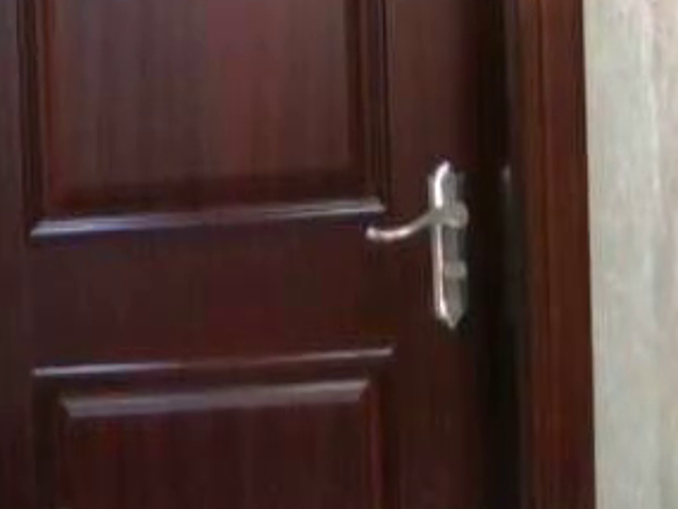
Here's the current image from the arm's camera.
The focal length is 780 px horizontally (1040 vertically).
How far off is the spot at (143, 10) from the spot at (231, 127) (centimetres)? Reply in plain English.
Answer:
approx 14.9 cm
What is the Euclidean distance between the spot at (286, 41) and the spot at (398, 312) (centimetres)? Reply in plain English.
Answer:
Just about 27.6 cm.
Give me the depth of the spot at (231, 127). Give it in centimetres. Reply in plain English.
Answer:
Approximately 91.8 cm.
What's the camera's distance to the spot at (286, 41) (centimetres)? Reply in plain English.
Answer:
Depth: 92.6 cm.
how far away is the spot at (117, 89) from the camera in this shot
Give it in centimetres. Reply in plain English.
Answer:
It's roughly 90.2 cm from the lens.
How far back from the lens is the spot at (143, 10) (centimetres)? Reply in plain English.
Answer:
90.6 cm from the camera.
